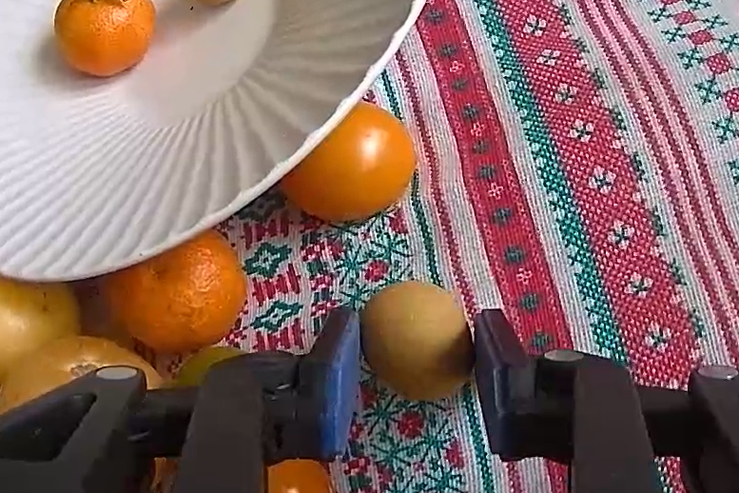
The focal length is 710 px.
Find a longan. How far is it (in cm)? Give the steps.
Position in the image: (418, 340)
Endpoints: (411, 281), (422, 401)
Span in the image = sqrt((422 - 411)^2 + (401 - 281)^2) = 121 px
Real span: about 2.5 cm
Distance from the camera = focal length * real span / span in the image = 710 * 2.5 / 121 = 14.7 cm
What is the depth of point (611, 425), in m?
0.077
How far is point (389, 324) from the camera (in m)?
0.140
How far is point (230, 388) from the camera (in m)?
0.085
